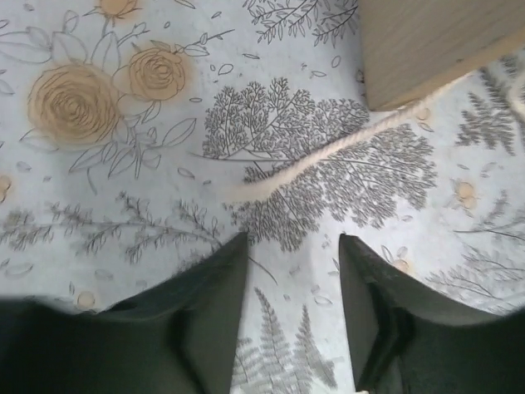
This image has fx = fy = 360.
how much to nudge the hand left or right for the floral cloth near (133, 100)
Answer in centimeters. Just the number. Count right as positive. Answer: -7.9
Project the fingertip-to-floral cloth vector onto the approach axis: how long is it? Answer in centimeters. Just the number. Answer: 6.6
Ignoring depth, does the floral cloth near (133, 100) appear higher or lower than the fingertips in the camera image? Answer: higher
